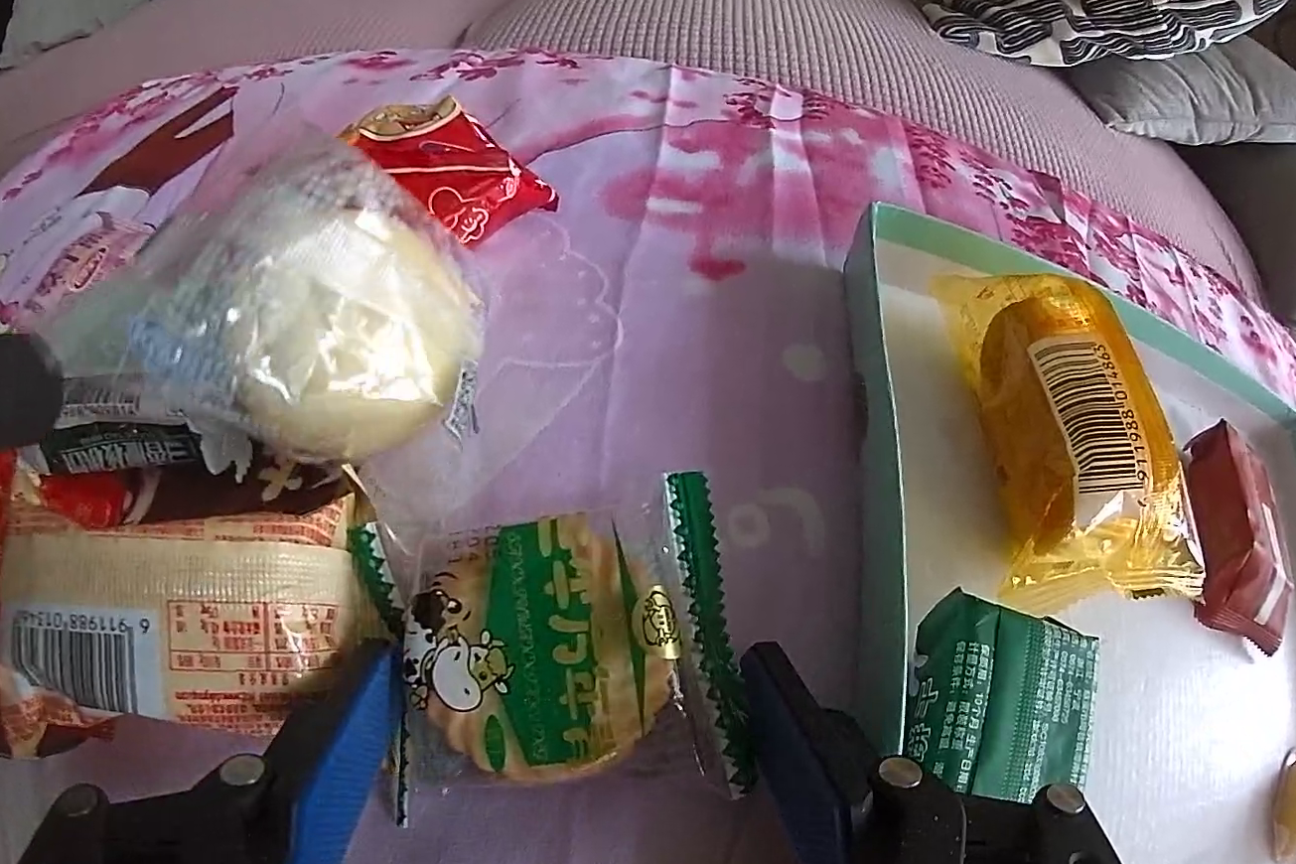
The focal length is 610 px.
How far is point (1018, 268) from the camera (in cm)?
15.4
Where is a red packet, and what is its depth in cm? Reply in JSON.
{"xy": [435, 149], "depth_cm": 14.5}
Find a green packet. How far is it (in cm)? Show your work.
Location: (556, 642)
Opposite edges: (405, 683), (726, 631)
Size in pixels = sqrt((726 - 405)^2 + (683 - 631)^2) = 325 px
Actual size: about 5.9 cm
Distance = focal length * actual size / size in pixels = 610 * 5.9 / 325 = 11.1 cm
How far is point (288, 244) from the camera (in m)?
0.10
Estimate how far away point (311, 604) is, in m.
0.11
